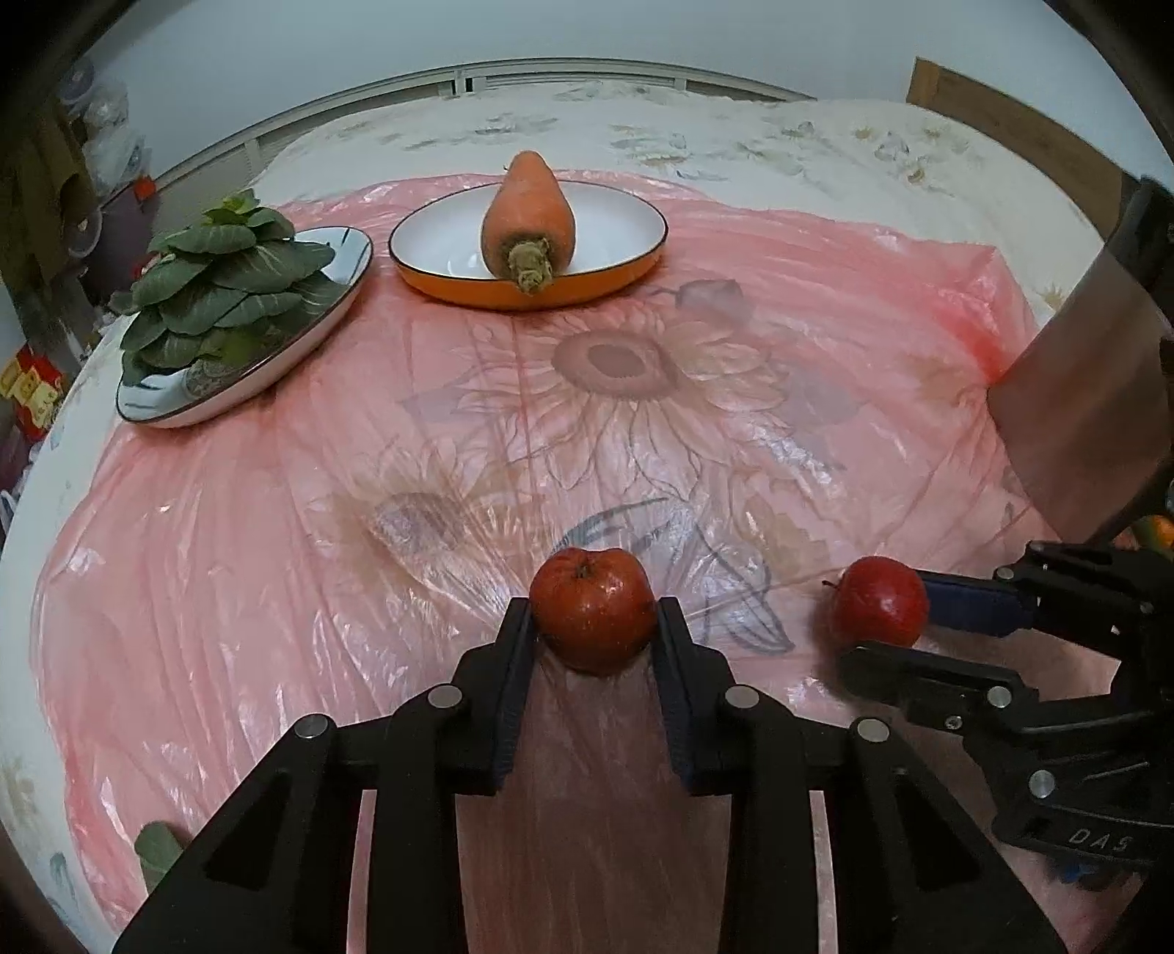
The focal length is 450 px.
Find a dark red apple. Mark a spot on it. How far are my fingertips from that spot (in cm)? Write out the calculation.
Where the fingertips would meet: at (588, 613), depth ≈ 13.1 cm
Dark red apple: at (593, 621), depth ≈ 10.0 cm
Ahead = object depth - fingertip depth = 10.0 - 13.1 = -3.1 cm
Right of the fingertips ≈ 0.1 cm
Down from the fingertips ≈ -0.6 cm
Straight-line distance = sqrt(ahead^2 + right^2 + down^2) = sqrt((-3.1)^2 + 0.1^2 + (-0.6)^2) = 3.2 cm
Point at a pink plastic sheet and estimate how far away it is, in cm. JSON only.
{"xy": [293, 529], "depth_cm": 12.9}
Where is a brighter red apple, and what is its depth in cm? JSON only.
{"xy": [877, 600], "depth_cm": 10.3}
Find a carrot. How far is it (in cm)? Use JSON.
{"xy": [529, 213], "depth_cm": 18.3}
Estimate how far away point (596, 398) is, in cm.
17.0
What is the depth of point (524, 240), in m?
0.181
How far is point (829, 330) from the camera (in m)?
0.211
